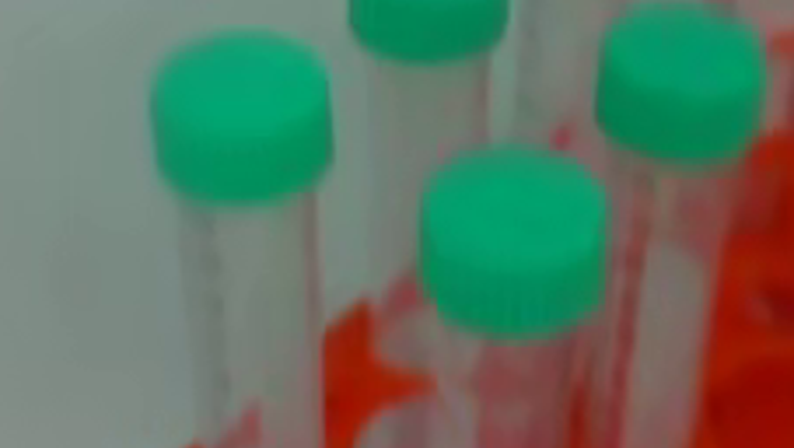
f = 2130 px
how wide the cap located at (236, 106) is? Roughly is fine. 0.02m
